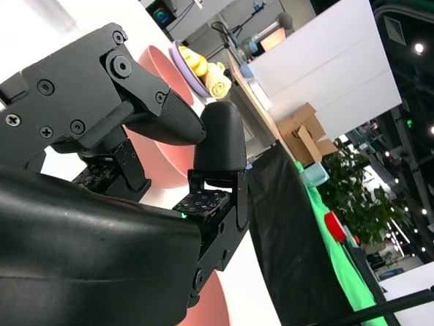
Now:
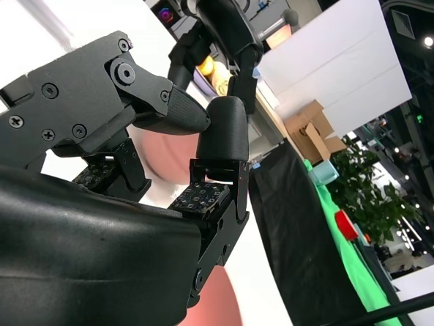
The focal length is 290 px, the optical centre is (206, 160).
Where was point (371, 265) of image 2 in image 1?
[359, 266]
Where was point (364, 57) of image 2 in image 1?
[356, 62]
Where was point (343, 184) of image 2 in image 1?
[334, 187]
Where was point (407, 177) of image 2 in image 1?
[396, 181]
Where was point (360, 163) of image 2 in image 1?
[351, 166]
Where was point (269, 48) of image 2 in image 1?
[264, 51]
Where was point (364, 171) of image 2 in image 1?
[355, 174]
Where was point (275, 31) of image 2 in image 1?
[270, 34]
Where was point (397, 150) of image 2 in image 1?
[387, 154]
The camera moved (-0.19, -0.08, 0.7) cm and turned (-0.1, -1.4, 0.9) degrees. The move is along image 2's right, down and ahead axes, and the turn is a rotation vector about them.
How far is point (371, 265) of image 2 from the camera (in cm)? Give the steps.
Same point in image 1: (359, 266)
Lens distortion: small
Corrected for the turn = (359, 266) rotated by (0.1, 1.4, -0.9) degrees = (370, 264)
Parallax in x = 370 - 371 = -1 px, too small to triangulate
Estimated depth ≈ 102.3 cm
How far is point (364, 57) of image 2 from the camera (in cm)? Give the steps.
Same point in image 1: (356, 62)
Lens distortion: small
Corrected for the turn = (356, 62) rotated by (0.1, 1.4, -0.9) degrees = (364, 58)
Parallax in y = 58 - 57 = 1 px, too small to triangulate
Estimated depth ≈ 211.1 cm
